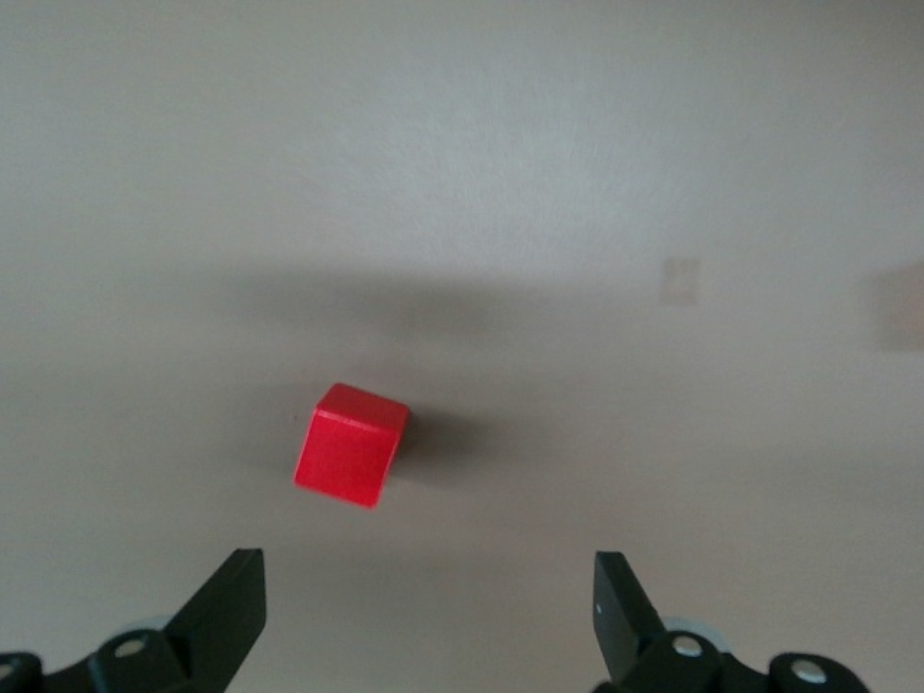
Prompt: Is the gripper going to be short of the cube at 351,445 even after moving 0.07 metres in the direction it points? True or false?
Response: True.

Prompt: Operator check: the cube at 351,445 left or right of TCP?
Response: Left.

